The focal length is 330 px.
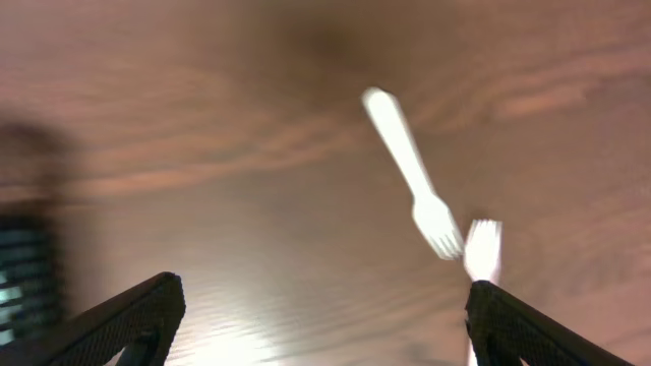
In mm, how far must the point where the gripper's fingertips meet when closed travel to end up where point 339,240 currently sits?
195

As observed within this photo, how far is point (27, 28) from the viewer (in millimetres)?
277

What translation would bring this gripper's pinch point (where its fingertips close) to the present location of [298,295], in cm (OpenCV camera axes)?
(-2.0, 6.3, 18.9)

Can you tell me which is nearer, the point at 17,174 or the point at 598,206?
the point at 17,174

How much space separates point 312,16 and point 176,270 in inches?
9.96

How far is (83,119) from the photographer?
27.7 centimetres

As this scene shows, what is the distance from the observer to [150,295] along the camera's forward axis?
79mm

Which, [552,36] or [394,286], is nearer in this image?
[394,286]

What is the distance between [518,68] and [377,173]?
0.558ft

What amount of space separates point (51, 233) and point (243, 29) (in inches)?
9.29

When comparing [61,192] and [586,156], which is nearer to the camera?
[61,192]

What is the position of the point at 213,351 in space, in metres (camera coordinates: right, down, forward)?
(-0.092, 0.143, 0.276)

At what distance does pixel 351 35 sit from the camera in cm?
30.0

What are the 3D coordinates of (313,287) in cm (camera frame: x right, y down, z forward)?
(-0.8, 9.1, 28.5)

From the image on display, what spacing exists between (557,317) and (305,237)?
24.5 centimetres

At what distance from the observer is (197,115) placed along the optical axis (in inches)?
11.22

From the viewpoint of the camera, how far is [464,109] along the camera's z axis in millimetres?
304

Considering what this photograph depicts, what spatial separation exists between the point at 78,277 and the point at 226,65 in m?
0.216

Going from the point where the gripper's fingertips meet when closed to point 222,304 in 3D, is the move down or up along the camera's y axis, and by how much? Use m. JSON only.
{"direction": "down", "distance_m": 0.069}

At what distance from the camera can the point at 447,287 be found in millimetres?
294

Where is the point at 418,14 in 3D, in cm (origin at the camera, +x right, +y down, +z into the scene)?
(9.0, -15.6, 30.6)

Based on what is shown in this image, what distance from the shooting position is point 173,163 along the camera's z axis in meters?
0.281

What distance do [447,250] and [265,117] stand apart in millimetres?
200

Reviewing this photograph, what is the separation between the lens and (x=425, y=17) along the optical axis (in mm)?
307

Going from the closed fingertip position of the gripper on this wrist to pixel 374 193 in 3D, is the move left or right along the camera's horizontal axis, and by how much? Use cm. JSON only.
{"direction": "right", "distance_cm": 4.7}
